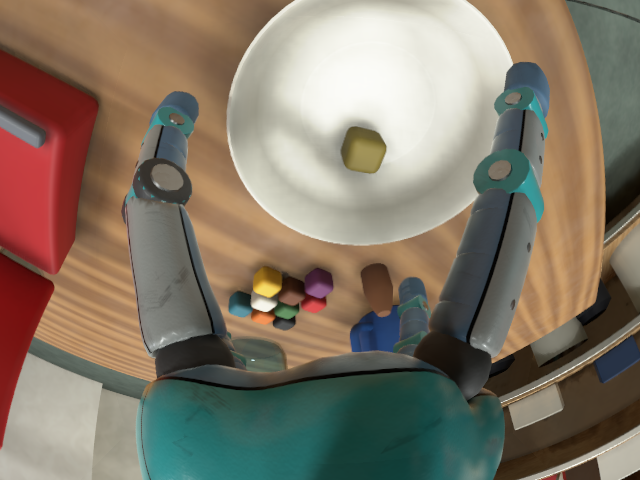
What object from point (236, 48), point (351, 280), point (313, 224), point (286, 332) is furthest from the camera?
point (286, 332)

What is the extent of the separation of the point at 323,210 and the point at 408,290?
2.82 inches

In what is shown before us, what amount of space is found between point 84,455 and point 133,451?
4.242 feet

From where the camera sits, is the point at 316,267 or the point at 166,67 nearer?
the point at 166,67

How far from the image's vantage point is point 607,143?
0.994 meters

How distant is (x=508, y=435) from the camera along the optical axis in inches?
61.93

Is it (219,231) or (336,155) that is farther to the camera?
(219,231)

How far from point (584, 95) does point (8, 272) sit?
504 millimetres

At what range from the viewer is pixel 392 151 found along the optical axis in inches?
6.84

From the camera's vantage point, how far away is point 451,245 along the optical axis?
262 millimetres

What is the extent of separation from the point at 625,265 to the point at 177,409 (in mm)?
2077

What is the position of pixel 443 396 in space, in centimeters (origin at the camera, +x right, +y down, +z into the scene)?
(1.6, 2.0, 3.0)

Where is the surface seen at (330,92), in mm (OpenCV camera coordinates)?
(6, -81, 142)

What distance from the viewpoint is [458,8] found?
0.082m

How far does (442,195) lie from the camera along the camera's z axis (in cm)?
17.2

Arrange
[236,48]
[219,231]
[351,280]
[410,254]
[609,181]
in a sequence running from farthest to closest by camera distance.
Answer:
1. [609,181]
2. [351,280]
3. [410,254]
4. [219,231]
5. [236,48]

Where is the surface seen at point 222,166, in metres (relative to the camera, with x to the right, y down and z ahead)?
(-0.065, -0.049, 0.178)

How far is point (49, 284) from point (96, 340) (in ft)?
1.033

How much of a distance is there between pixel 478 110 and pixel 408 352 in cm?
13.8

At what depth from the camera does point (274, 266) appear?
26.1cm

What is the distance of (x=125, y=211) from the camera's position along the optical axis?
0.184ft

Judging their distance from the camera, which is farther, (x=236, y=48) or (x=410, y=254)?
(x=410, y=254)

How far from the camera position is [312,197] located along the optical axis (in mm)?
177
